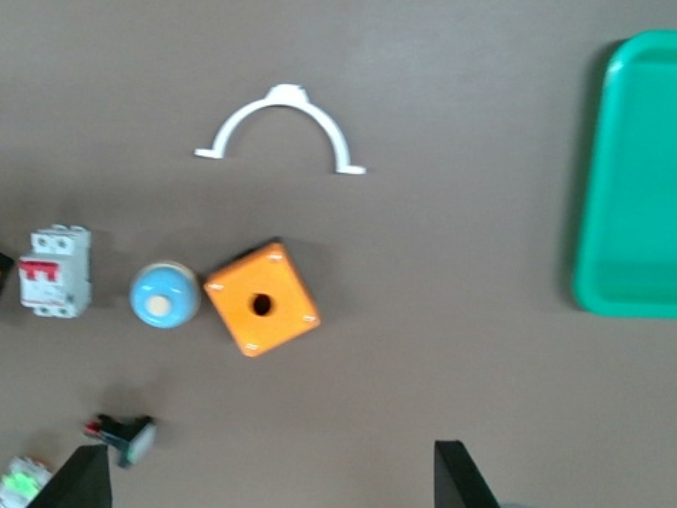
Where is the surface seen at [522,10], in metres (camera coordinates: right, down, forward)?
(0.165, -0.219, 0.503)

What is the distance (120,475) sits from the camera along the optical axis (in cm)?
58.8

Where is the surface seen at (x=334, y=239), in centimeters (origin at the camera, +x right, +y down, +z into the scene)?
(-0.5, -1.5, 54.2)

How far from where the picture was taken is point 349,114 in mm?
514

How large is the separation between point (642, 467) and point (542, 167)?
364 millimetres

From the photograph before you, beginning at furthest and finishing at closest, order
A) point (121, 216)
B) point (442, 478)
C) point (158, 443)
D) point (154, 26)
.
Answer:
point (158, 443), point (121, 216), point (154, 26), point (442, 478)

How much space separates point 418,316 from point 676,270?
10.48 inches

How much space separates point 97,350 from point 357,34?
0.399 meters

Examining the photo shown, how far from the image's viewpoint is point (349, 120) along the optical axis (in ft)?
1.689

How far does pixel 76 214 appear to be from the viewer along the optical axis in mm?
515

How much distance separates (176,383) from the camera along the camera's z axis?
0.566 meters

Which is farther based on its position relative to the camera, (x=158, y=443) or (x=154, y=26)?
(x=158, y=443)

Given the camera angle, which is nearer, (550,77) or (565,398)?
(550,77)

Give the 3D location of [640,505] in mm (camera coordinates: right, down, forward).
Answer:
(344, 287, 645)

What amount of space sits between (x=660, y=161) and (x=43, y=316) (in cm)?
60.4

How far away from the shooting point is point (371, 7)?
1.613 ft

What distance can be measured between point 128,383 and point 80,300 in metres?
0.109

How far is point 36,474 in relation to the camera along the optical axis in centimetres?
55.4

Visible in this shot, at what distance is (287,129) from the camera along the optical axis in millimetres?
511

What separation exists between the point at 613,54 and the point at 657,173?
0.124 meters

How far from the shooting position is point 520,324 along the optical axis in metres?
0.579

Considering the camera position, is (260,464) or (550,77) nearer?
(550,77)

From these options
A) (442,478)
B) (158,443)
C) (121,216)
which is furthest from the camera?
(158,443)
